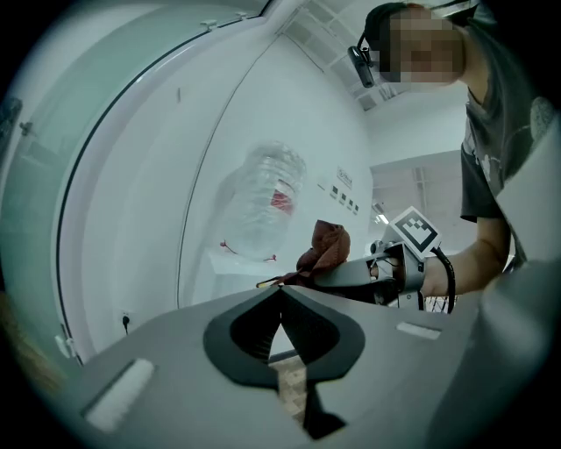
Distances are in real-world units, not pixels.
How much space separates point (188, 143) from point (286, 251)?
2.472ft

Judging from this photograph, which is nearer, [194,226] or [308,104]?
[194,226]

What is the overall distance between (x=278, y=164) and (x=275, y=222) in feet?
0.661

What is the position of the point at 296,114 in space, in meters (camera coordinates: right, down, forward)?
(0.116, -0.772, 0.793)

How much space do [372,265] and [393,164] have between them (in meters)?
1.837

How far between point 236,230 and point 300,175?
0.317 m

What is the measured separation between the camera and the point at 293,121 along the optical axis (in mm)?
778

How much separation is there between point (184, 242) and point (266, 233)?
0.366 metres

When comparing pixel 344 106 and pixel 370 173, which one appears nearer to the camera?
pixel 344 106

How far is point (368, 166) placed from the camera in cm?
143.2

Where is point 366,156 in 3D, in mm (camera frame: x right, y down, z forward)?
(1099, -835, 1415)

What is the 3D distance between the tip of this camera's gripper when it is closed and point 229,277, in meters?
0.264

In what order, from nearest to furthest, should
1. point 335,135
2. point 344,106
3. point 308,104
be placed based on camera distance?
point 308,104 < point 335,135 < point 344,106

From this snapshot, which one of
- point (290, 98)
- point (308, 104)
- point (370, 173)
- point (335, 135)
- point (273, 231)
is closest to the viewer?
point (273, 231)

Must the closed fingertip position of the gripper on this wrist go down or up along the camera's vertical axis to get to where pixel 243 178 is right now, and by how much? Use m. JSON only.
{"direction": "up", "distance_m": 0.206}

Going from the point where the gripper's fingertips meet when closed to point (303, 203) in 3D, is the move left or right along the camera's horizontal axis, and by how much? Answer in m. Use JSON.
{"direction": "right", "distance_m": 0.141}

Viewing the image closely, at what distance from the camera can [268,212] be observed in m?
0.421

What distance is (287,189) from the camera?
0.457 meters

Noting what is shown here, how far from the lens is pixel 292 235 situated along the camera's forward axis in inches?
31.40

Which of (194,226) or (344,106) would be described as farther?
(344,106)

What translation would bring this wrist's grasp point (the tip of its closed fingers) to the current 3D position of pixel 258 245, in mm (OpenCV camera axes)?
(-82, 26, 317)

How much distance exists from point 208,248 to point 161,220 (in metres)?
0.229

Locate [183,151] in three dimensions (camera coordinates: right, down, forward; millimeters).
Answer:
(-420, -307, 458)

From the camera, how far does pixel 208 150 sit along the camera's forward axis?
51.8 cm

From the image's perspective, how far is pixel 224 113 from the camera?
1.766ft

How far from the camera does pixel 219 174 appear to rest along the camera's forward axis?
1.823 ft

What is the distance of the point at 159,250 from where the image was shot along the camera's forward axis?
426mm
